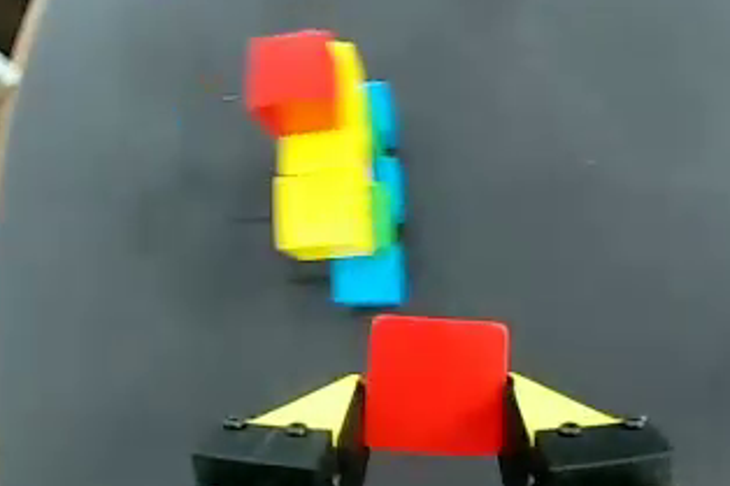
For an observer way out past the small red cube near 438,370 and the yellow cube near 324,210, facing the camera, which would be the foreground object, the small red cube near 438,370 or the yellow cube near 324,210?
the yellow cube
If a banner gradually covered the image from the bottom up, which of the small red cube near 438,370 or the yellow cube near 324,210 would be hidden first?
the small red cube
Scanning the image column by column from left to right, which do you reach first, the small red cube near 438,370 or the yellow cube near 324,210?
the yellow cube
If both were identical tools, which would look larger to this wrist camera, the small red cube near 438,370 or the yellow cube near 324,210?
the small red cube
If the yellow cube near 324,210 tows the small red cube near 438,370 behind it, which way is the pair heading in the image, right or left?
left
